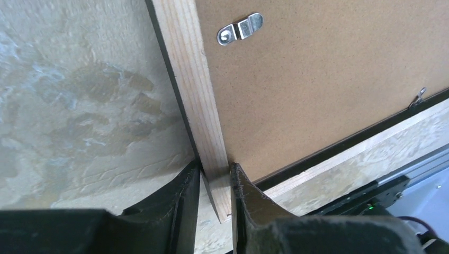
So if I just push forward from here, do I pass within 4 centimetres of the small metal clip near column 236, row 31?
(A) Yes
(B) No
(B) No
